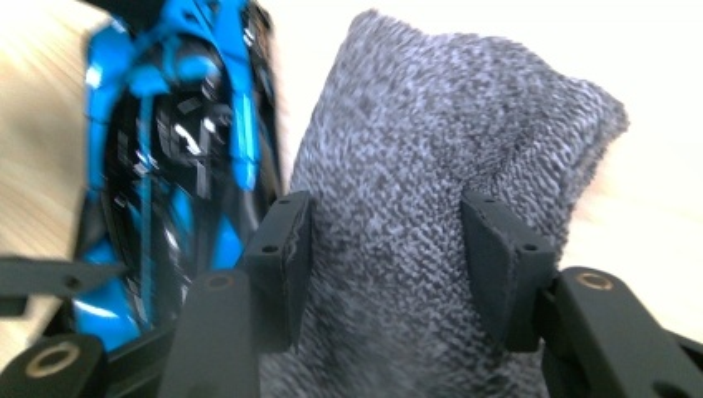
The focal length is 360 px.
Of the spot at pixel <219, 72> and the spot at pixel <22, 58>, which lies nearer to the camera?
The spot at pixel <219, 72>
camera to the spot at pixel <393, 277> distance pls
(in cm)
About 9.0 cm
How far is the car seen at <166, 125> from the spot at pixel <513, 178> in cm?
About 10.6 cm
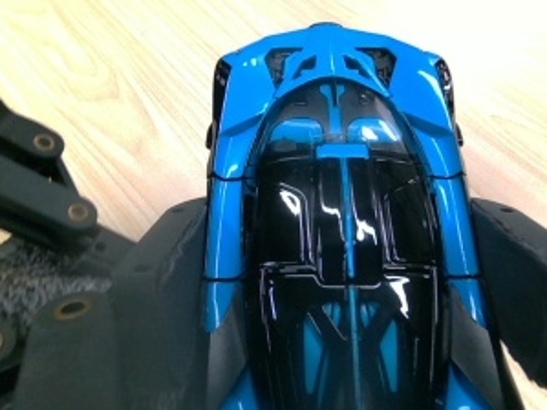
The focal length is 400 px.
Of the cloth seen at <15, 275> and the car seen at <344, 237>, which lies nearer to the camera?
The car
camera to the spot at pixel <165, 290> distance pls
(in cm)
About 6.6 cm
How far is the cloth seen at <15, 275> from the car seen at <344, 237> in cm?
About 8.6 cm
